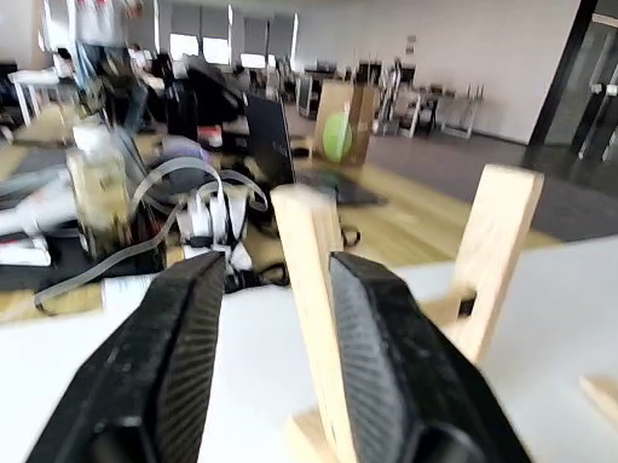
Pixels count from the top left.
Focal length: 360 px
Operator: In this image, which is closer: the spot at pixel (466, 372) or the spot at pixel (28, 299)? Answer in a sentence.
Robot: That would be the spot at pixel (466, 372).
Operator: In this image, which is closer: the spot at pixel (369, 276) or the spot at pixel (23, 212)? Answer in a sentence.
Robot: That would be the spot at pixel (369, 276).
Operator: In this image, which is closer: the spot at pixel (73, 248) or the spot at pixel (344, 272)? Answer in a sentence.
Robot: That would be the spot at pixel (344, 272).
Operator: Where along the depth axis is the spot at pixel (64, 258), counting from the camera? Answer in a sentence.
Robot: That's 0.535 meters.
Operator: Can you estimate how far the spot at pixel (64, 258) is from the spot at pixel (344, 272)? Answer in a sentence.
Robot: They're about 0.593 meters apart.
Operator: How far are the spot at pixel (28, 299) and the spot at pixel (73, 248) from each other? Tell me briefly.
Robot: Looks like 0.105 meters.
